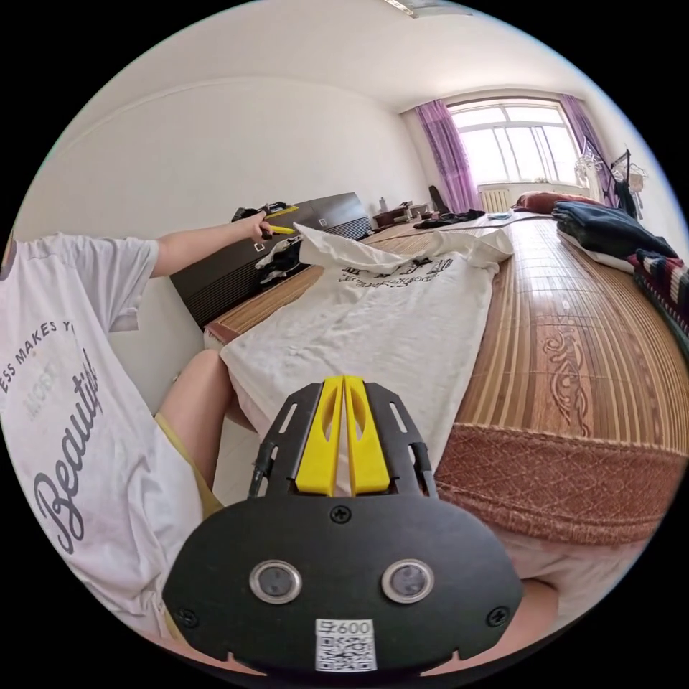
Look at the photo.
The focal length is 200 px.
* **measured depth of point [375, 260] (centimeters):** 56.0
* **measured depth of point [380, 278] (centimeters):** 54.7
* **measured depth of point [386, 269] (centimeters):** 53.9
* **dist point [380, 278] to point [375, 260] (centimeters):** 6.7
